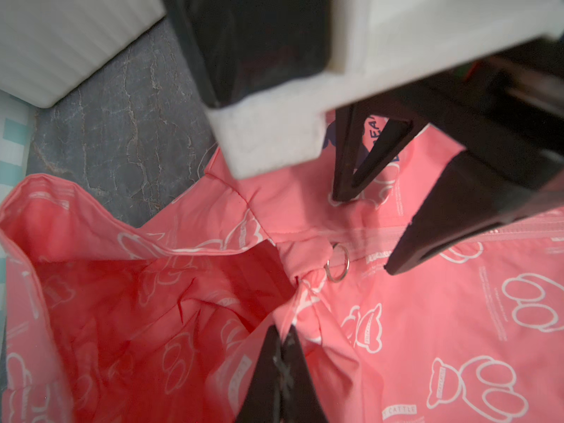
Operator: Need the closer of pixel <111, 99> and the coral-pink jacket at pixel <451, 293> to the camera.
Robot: the coral-pink jacket at pixel <451, 293>
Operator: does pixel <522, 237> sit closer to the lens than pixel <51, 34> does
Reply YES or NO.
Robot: YES
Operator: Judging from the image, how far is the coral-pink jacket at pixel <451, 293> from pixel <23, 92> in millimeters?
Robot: about 519 mm
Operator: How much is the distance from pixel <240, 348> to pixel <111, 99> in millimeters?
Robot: about 326 mm
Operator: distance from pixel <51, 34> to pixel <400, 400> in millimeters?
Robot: about 488 mm
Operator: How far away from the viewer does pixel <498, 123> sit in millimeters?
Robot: about 71 mm
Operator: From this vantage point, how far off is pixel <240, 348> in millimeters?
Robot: about 118 mm
